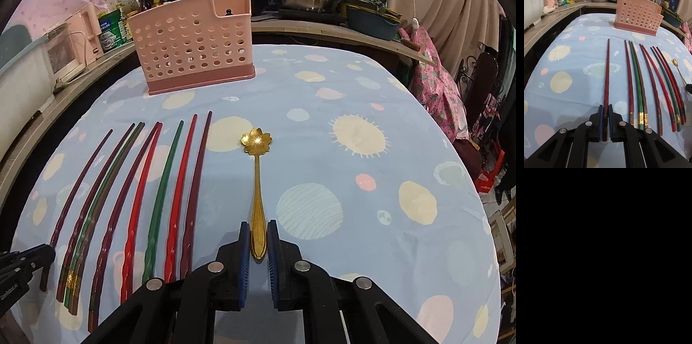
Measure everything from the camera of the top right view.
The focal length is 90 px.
How far does the spot at (561, 45) lie from the point of view of this shot, in inches? Round it.
Answer:
About 8 inches
Measured from the camera, is the spot at (596, 141) farther than the spot at (591, 12)? (Y/N)
Answer:
N
What's the camera's distance to the spot at (616, 132), in inches? Round it.
Answer:
About 3 inches
